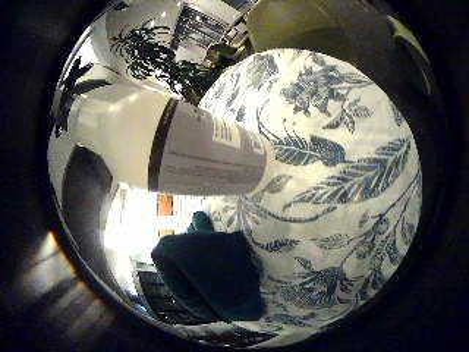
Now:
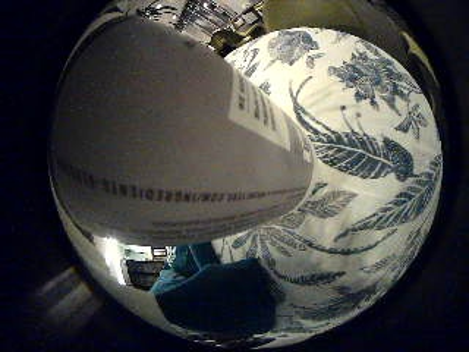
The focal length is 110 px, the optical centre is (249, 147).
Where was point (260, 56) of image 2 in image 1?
[241, 81]
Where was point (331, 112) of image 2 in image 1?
[277, 124]
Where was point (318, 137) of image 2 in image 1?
[269, 141]
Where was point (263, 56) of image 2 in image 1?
[242, 81]
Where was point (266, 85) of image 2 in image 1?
[242, 108]
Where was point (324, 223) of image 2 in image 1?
[275, 197]
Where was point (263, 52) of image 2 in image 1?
[243, 77]
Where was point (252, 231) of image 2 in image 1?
[237, 208]
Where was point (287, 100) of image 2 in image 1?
[255, 118]
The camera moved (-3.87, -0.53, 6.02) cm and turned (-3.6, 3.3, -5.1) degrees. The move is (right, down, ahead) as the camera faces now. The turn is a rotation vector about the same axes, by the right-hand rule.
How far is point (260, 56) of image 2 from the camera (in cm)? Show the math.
In image 1: (241, 81)
Lens distortion: too large to triangulate
Estimated depth ≈ 17.0 cm
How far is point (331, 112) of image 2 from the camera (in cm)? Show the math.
In image 1: (277, 124)
Lens distortion: too large to triangulate
Estimated depth ≈ 7.8 cm
